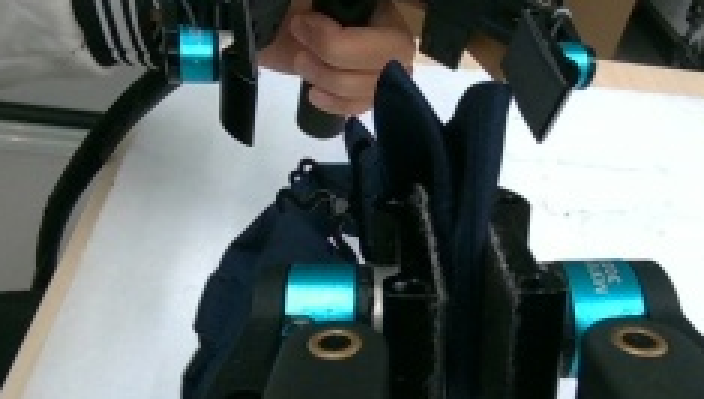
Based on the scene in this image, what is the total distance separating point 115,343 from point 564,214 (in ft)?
0.95

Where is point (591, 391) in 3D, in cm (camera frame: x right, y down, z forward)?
(2.6, 2.0, 6.8)

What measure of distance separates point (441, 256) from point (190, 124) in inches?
15.60

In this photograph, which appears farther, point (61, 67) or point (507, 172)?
point (507, 172)

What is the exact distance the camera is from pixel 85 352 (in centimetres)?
30.7

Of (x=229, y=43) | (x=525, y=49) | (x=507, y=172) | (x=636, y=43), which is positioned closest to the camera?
(x=229, y=43)

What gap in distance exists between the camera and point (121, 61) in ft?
1.05

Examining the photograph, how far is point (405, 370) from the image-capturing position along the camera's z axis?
0.08m

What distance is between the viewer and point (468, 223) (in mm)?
91

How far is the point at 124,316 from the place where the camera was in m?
0.33

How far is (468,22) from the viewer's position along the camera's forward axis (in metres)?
0.23

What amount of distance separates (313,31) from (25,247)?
1158 mm

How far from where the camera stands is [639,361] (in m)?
0.07

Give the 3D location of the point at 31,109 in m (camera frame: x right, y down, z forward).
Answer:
(-0.711, -0.199, 1.478)

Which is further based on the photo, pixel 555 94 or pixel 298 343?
pixel 555 94

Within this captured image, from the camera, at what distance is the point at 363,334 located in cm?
7.1

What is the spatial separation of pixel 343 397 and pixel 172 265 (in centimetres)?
31.1

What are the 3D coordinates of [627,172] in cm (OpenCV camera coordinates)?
(20.9, -2.0, 48.5)

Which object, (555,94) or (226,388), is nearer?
(226,388)

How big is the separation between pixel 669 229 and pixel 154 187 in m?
0.34

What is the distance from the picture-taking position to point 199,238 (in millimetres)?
375

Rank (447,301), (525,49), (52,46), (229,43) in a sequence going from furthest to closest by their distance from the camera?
(52,46) → (525,49) → (229,43) → (447,301)

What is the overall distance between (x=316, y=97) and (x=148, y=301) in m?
0.14
